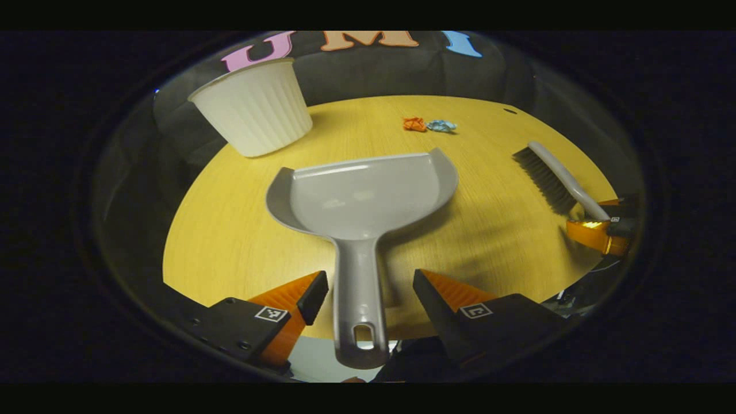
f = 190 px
Query: Point (493, 240) to point (387, 294), how far in centimeters? Return JSON.
Result: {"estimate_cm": 12.8}
Query: How far off is point (486, 267) from point (227, 276) in centimeters? Return JSON.
Result: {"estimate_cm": 29.5}
Query: Now find how far point (223, 272) is from point (286, 260). Measure in centimeters. Return JSON.
Result: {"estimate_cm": 10.4}
Query: Where along the depth axis is point (223, 272), counting from the camera in centimeters? Return JSON.
Result: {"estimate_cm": 17.1}
